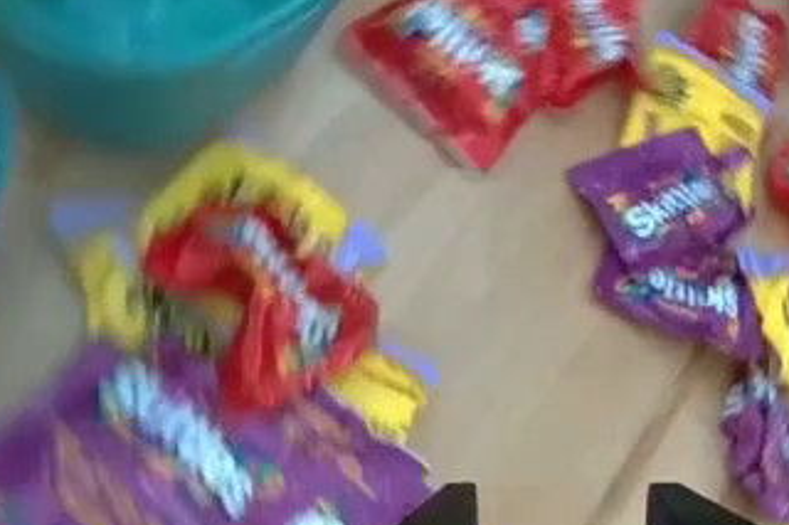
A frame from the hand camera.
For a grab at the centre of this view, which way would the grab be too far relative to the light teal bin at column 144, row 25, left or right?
right
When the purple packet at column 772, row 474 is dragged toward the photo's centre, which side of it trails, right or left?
right
